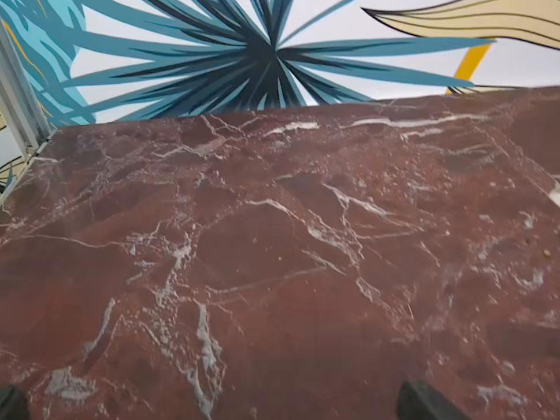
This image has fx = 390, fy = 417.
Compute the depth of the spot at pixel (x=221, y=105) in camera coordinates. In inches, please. Depth: 18.0 in.
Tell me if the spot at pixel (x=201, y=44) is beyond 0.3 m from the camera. yes
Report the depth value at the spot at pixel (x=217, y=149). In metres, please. Looks like 0.383 m.
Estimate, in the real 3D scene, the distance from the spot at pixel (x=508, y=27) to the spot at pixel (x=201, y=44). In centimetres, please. That's roughly 31.2 cm.
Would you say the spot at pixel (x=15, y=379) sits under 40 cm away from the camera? yes
